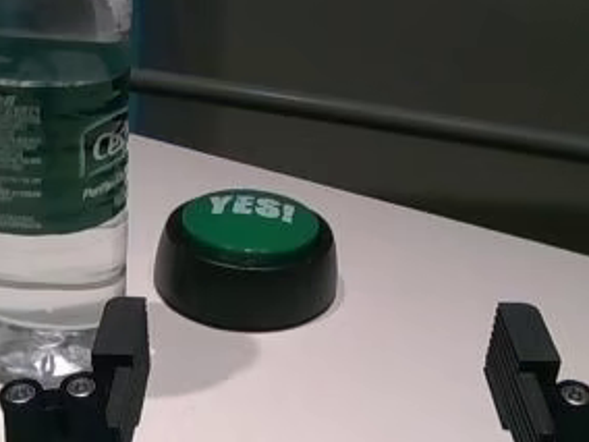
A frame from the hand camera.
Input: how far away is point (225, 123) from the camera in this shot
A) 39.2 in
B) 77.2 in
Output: A
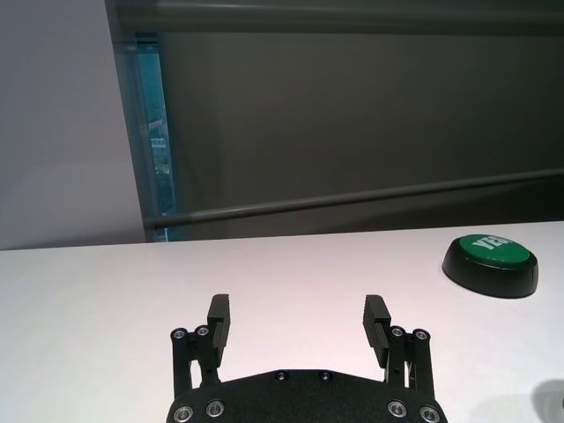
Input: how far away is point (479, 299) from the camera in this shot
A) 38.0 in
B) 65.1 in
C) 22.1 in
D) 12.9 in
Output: D
